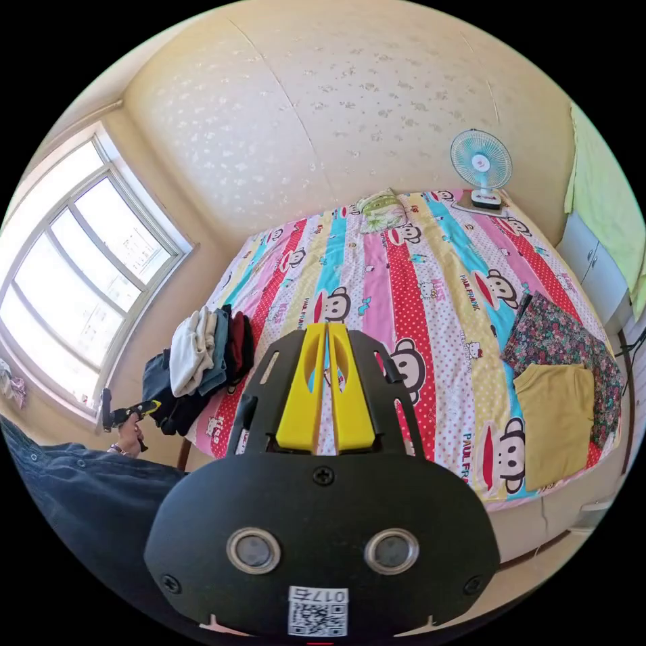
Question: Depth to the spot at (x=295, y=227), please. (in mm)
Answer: 1198 mm.

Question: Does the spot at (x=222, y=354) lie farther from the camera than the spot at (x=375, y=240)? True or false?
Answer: False.

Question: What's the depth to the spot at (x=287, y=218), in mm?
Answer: 1284 mm.

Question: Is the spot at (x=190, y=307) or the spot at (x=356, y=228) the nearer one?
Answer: The spot at (x=356, y=228).

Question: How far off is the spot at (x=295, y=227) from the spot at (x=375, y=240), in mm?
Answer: 641 mm.

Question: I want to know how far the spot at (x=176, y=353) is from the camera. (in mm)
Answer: 498 mm.

